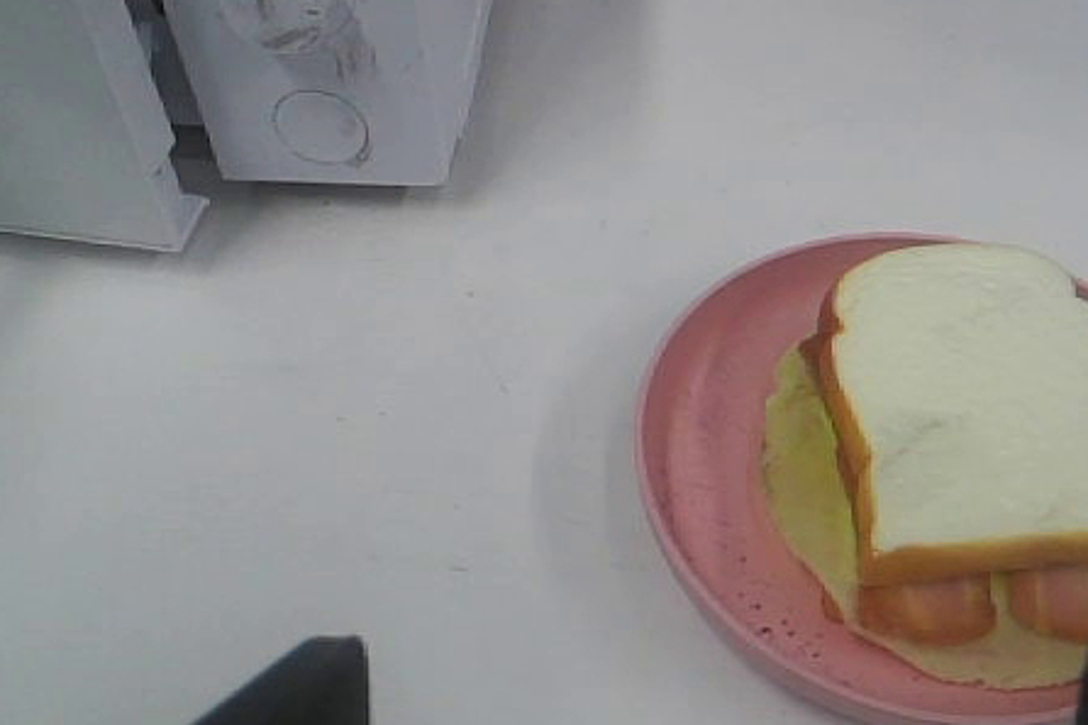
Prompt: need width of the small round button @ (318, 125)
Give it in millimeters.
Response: That'd be about 36 millimeters.

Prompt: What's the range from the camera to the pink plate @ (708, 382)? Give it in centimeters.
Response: Roughly 45.4 centimeters from the viewpoint.

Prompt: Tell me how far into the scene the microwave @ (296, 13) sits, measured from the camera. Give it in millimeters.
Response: About 432 millimeters.

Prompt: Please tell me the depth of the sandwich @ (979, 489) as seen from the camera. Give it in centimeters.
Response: It's roughly 37.9 centimeters from the lens.

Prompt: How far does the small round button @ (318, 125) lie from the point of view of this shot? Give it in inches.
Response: Somewhere near 19.2 inches.

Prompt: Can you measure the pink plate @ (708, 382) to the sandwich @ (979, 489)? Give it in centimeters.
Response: Roughly 11.9 centimeters in a straight line.

